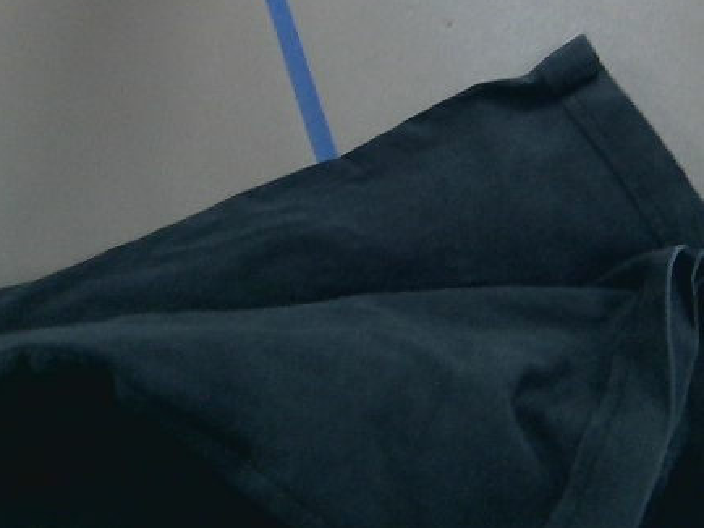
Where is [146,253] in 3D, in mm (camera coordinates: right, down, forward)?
(-88, -5, 327)

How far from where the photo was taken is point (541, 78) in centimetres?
31.7

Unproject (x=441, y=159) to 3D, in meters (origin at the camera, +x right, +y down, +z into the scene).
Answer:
(0.038, -0.044, 0.315)

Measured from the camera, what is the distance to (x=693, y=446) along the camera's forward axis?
257 millimetres

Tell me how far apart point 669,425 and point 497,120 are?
0.140m

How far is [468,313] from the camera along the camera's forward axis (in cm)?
28.2

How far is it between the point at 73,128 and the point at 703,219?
0.284m

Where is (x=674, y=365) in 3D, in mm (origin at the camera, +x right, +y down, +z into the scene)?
(110, 35, 255)

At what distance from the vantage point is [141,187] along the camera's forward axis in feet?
1.127

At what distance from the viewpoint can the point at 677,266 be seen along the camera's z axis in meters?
0.271

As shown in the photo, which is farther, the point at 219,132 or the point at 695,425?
the point at 219,132

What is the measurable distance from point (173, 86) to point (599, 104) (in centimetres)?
19.8

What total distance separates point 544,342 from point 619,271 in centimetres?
4.2

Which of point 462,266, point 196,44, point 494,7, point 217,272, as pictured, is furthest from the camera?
point 196,44

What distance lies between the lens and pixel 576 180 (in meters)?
0.300

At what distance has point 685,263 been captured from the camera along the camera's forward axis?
272 mm

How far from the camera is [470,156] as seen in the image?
1.024 feet

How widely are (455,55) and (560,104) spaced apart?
55 millimetres

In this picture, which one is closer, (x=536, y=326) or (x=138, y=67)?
(x=536, y=326)

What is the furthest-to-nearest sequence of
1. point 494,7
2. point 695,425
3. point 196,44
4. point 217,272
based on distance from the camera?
point 196,44 → point 494,7 → point 217,272 → point 695,425

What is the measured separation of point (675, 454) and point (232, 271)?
182 millimetres

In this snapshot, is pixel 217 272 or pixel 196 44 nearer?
pixel 217 272

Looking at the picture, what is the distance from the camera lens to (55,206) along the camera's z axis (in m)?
0.348
